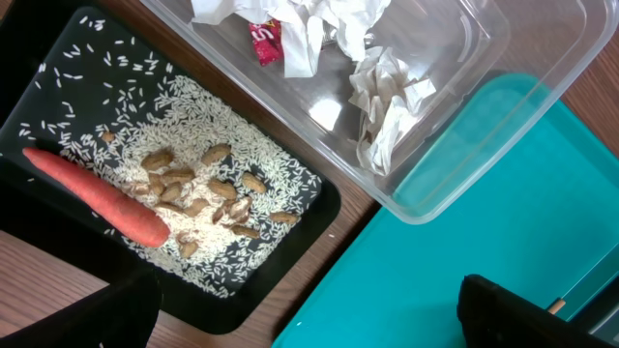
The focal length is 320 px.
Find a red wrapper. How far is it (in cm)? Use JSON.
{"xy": [265, 32], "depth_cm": 22.5}
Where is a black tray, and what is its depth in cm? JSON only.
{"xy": [45, 216], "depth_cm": 27.2}
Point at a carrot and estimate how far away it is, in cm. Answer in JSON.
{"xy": [132, 217], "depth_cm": 26.9}
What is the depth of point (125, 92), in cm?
25.7
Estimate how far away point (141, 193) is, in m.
0.277
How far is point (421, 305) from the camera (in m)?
0.368
